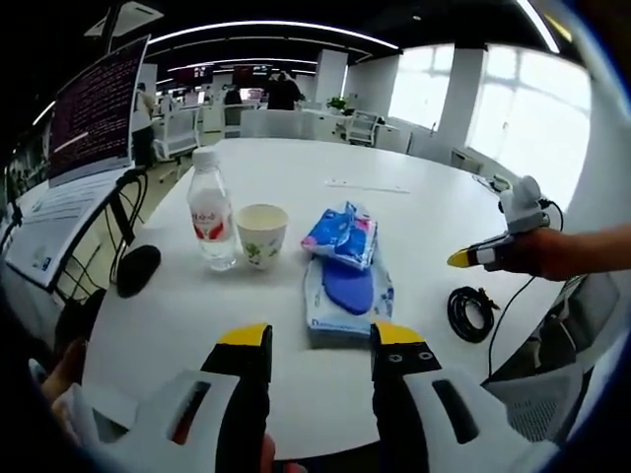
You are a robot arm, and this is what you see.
Input: Is the width of the paper cup larger than 7.7 cm? True or false?
Output: False
Input: Relative to the flat blue wipes pack at pixel (344,292), where is the blue tissue pack at pixel (340,234) along the camera's left/right, up/down and forward/back axes? I need it in centimeters.
Output: 0.0 cm left; 7.9 cm up; 6.4 cm forward
Input: Hey, the place where the flat blue wipes pack at pixel (344,292) is: how would the paper cup at pixel (262,234) have to move to get there, in the camera's left/right, up/down and forward/back? I need it in centimeters.
Output: 10.4 cm right; 7.9 cm down; 2.3 cm forward
